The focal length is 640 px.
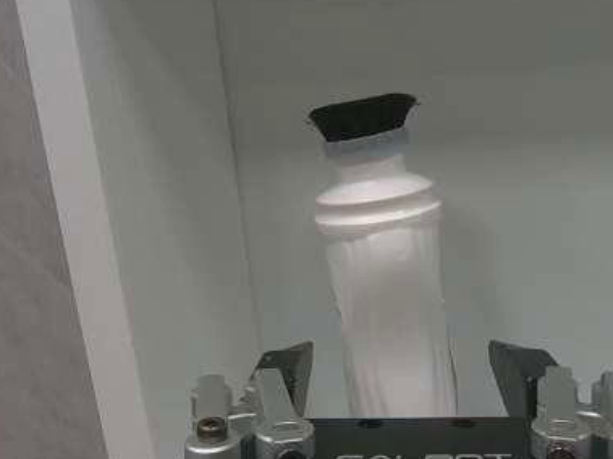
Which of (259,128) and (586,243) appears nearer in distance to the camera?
(586,243)

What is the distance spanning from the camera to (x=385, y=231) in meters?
0.177

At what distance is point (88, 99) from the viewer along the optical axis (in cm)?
17.9

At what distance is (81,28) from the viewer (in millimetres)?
179

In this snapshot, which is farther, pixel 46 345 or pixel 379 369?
pixel 46 345

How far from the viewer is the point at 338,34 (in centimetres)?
24.0

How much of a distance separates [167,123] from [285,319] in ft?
0.324

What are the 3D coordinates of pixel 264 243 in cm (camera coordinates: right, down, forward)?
(-1.7, 0.6, 26.5)

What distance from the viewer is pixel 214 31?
24.8cm

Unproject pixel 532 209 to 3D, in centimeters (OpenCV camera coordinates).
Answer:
(8.5, -0.8, 23.3)

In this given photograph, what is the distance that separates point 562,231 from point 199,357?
0.139 metres

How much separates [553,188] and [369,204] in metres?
0.091

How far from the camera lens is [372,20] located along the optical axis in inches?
9.25

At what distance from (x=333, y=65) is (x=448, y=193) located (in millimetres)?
66

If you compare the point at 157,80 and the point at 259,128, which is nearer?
the point at 157,80

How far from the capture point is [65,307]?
32.5 centimetres

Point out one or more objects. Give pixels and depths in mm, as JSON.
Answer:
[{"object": "tube", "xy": [382, 265], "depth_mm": 178}]

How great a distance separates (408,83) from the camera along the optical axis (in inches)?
9.34
